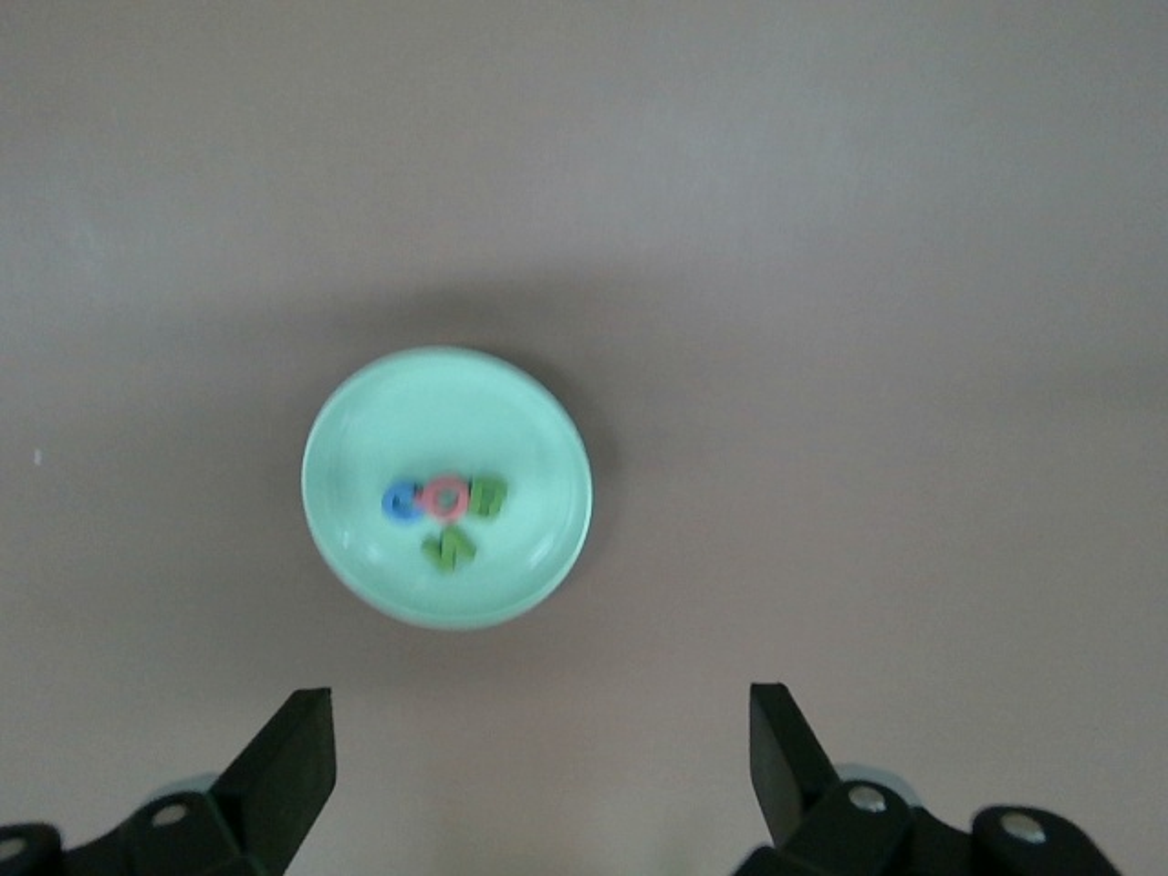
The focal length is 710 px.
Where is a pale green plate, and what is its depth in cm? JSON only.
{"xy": [427, 411], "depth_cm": 48.4}
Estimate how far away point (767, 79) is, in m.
0.421
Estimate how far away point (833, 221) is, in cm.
44.3
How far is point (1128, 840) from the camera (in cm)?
57.3
